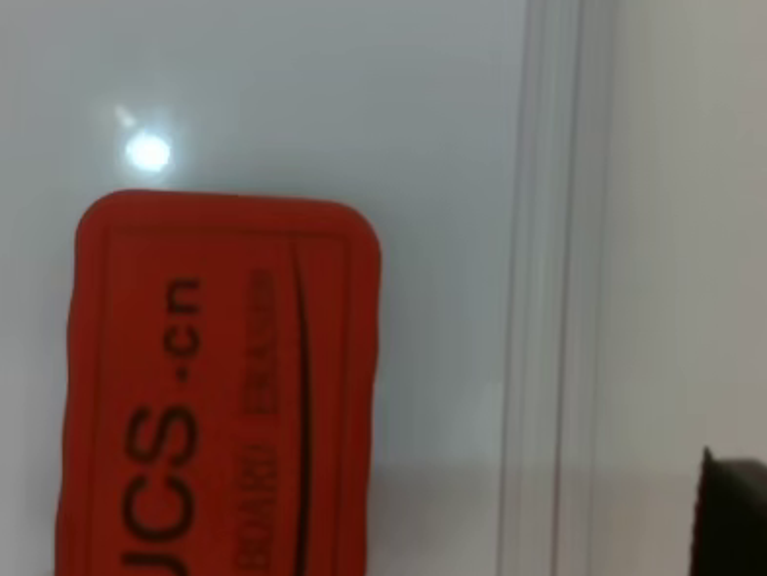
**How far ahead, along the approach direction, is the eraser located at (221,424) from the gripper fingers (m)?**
0.092

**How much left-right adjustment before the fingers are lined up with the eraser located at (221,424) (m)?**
0.004 left

